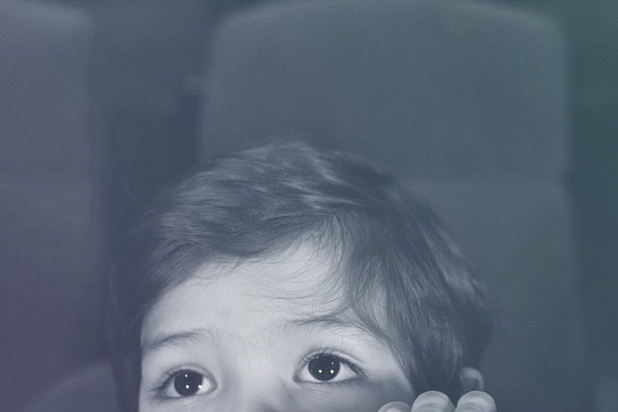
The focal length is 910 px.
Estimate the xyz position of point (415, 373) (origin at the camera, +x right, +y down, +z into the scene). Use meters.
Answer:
(0.08, 0.13, 0.70)

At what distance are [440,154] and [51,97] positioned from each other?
502 millimetres

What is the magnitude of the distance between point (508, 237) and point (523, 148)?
12 cm

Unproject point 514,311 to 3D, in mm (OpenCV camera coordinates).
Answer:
(227, 117, 1008)

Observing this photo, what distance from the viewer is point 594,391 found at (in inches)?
39.2

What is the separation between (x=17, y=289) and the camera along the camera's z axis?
1.14 meters

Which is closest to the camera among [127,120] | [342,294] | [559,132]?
[342,294]

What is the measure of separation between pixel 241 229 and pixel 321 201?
0.22 feet

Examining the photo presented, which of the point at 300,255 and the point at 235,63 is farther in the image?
the point at 235,63

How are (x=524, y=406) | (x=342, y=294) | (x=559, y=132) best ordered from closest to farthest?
(x=342, y=294) < (x=524, y=406) < (x=559, y=132)

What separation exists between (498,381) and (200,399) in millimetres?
399

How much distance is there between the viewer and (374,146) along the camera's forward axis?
3.47 feet

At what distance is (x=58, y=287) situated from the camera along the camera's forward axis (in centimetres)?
115

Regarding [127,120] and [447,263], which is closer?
[447,263]

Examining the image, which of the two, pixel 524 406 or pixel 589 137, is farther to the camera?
pixel 589 137

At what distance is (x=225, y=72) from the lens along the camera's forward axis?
3.66ft

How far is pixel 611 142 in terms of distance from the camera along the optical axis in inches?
80.5

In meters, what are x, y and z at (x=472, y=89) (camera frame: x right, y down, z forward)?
(0.19, -0.14, 1.10)

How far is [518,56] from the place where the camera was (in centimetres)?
111

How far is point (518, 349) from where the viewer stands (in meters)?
0.99

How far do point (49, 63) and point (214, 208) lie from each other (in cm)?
54

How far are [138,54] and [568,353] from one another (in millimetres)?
1395

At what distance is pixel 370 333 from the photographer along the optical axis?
68cm
